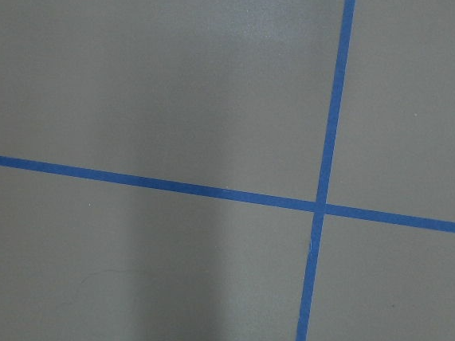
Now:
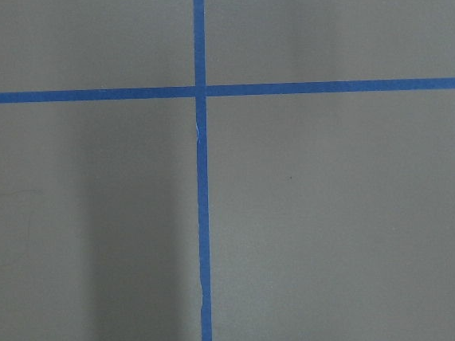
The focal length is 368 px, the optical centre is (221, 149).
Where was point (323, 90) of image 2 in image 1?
[440, 228]
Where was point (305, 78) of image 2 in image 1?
[424, 214]
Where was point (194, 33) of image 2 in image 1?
[324, 152]
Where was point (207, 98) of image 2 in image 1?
[326, 216]
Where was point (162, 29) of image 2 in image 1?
[293, 144]
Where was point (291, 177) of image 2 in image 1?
[394, 306]
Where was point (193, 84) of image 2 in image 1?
[313, 199]
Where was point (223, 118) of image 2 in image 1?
[337, 237]
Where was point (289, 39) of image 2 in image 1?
[414, 174]
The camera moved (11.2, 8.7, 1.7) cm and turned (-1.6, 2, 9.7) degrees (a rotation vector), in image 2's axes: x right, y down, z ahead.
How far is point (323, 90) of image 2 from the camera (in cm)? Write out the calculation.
In image 1: (440, 228)
Lens distortion: small
Corrected for the turn = (440, 228) rotated by (1.6, -2, -9.7) degrees = (431, 180)
Parallax in x = 431 - 323 = 108 px
Pixels from centre = 431 - 221 = 210 px
Depth = (focal length · move right - pixels from centre · move ahead) / parallax = (368 · 11.2 - 210 · 1.7) / 108 = (4121.6 - 357) / 108 = 3764.6 / 108 = 34.9 cm
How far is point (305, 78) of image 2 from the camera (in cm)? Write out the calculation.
In image 1: (424, 214)
Lens distortion: small
Corrected for the turn = (424, 214) rotated by (1.6, -2, -9.7) degrees = (414, 169)
Parallax in x = 414 - 305 = 109 px
Pixels from centre = 414 - 221 = 193 px
Depth = (focal length · move right - pixels from centre · move ahead) / parallax = (368 · 11.2 - 193 · 1.7) / 109 = (4121.6 - 328.1) / 109 = 3793.5 / 109 = 34.8 cm
